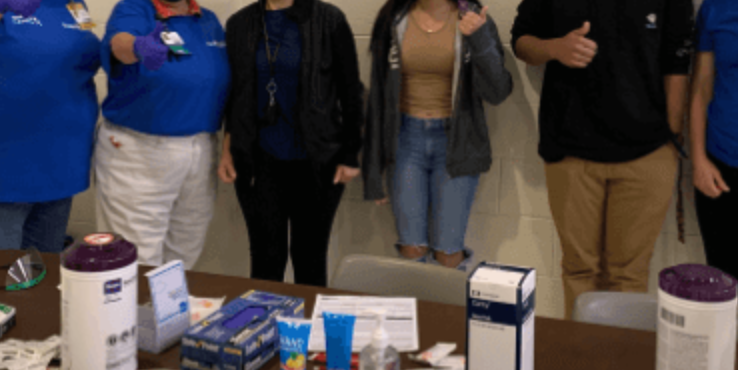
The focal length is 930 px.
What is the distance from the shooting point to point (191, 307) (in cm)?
209

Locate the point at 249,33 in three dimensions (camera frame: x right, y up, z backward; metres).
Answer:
(-0.44, 0.56, -3.41)

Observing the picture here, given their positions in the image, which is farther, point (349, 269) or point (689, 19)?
point (689, 19)

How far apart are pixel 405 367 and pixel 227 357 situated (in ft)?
1.13

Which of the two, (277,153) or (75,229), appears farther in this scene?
(75,229)

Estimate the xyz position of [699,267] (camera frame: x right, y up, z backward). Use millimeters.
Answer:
(588, -146, -1656)

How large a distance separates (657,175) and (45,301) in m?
2.11

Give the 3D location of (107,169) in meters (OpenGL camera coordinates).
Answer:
(-0.96, 0.06, -3.44)

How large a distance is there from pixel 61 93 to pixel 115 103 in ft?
0.93

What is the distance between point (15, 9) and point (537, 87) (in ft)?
6.26

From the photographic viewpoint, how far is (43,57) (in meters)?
3.05

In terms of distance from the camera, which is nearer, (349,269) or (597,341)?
(597,341)

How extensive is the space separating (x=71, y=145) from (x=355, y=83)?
3.43 feet

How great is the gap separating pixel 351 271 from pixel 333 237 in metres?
1.48

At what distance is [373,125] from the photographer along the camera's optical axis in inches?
141

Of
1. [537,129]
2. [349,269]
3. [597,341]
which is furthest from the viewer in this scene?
[537,129]

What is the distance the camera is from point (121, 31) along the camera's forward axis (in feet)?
10.6

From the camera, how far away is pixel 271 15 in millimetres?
3410

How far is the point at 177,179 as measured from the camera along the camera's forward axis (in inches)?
135

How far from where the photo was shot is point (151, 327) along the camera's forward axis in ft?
6.10

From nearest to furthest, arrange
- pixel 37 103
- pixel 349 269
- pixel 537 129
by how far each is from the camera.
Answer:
pixel 349 269 → pixel 37 103 → pixel 537 129

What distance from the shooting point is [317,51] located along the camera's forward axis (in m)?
3.39

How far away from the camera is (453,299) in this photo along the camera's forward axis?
2397mm
